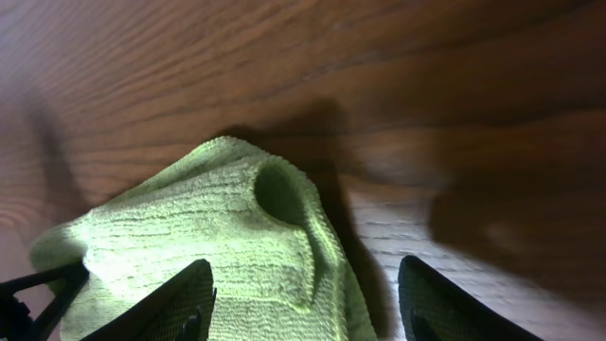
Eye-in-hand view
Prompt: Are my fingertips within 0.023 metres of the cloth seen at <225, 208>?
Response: Nope.

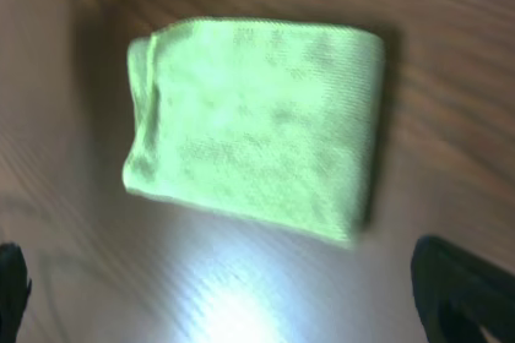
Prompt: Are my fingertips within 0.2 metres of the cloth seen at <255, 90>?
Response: Yep.

